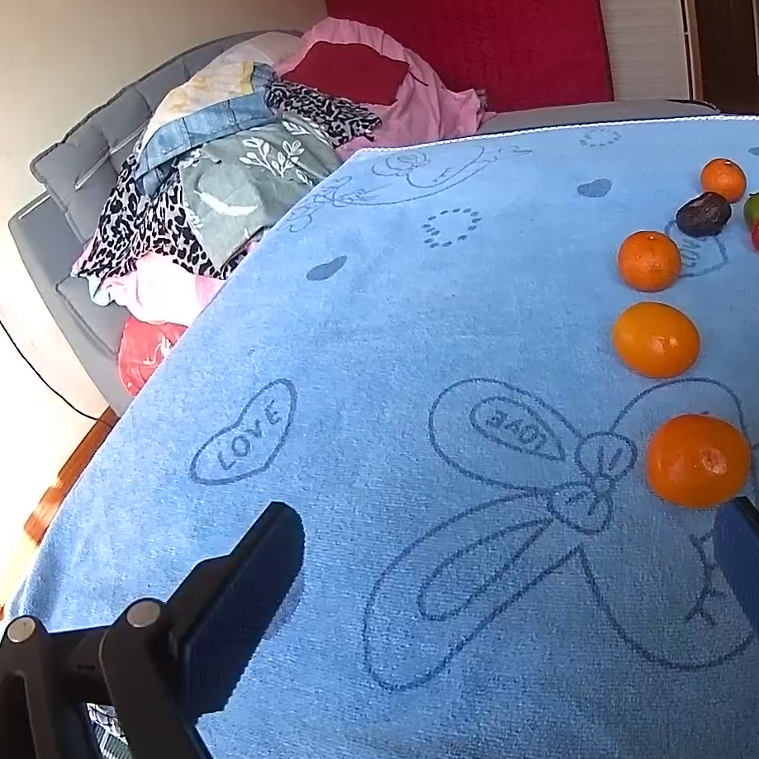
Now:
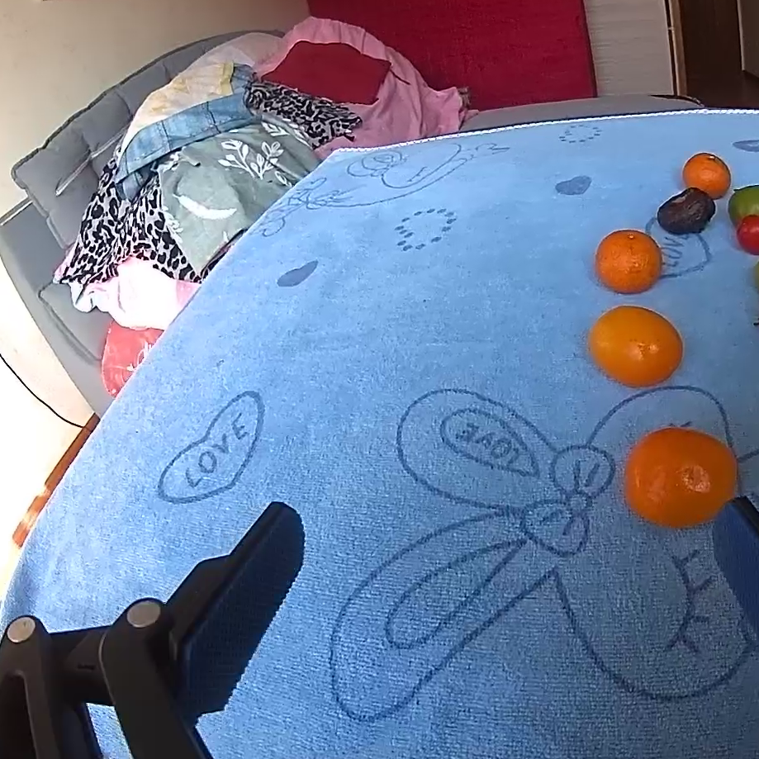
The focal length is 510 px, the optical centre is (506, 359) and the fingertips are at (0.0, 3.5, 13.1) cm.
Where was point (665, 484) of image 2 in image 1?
[684, 466]
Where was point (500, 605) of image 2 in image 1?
[528, 579]
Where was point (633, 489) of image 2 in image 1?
[654, 471]
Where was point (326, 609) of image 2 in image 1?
[361, 583]
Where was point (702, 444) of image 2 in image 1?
[719, 430]
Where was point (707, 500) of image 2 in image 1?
[724, 481]
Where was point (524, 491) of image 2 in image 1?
[551, 474]
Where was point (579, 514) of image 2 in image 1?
[603, 496]
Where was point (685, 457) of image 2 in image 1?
[703, 442]
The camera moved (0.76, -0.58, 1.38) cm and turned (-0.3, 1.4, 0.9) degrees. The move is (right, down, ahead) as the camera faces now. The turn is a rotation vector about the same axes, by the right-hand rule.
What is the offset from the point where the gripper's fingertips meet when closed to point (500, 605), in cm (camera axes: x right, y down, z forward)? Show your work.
Same point in image 1: (528, 579)
Lens distortion: too large to triangulate
Depth by eye ≈ 16.9 cm
Right of the camera ≈ -0.2 cm
Down from the camera ≈ 8.9 cm
From the fingertips = (right, down, depth) - fingertips = (-0.2, 8.9, 16.9) - (0.0, 3.5, 13.1) = (-0.2, 5.4, 3.8) cm
Between the fingers? no
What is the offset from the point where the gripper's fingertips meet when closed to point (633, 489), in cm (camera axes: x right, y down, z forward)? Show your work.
Same point in image 1: (654, 471)
Lens distortion: small
Corrected for the turn = (654, 471) rotated by (0.3, -1.4, -0.9) degrees = (642, 465)
Shift in y = 465 - 489 = -24 px
Pixels from centre = 465 - 359 = 106 px
Depth = (focal length · move down - pixels from centre · move ahead) / shift = (510 · (-0.58) - 106 · 1.38) / (-24) = (-295.8 - 146.28) / (-24) = -442.08 / (-24) = 18.4 cm
Right of the camera ≈ 4.8 cm
Down from the camera ≈ 4.9 cm
From the fingertips = (right, down, depth) - fingertips = (4.8, 4.9, 18.4) - (0.0, 3.5, 13.1) = (4.8, 1.4, 5.3) cm
Between the fingers? no
